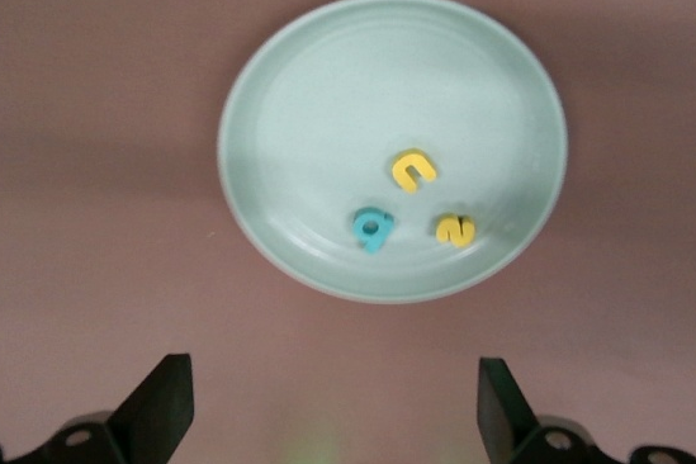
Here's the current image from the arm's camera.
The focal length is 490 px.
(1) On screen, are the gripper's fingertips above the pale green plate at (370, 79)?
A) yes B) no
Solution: B) no
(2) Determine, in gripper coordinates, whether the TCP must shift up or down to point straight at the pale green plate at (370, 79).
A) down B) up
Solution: B) up
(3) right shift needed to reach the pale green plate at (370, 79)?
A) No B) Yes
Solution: B) Yes
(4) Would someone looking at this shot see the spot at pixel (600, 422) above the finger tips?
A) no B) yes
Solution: A) no
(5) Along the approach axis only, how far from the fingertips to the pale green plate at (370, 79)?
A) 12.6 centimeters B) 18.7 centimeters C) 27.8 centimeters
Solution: A) 12.6 centimeters
